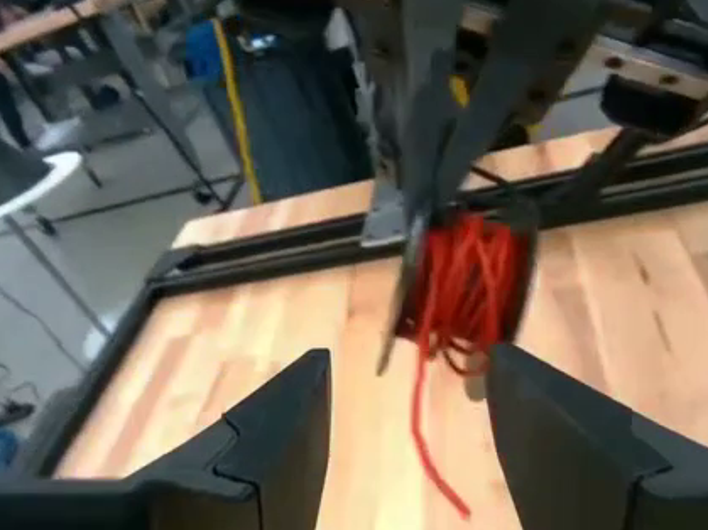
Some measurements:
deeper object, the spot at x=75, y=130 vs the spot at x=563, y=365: the spot at x=75, y=130
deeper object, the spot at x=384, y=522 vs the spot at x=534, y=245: the spot at x=384, y=522
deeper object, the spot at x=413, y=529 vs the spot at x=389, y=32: the spot at x=413, y=529
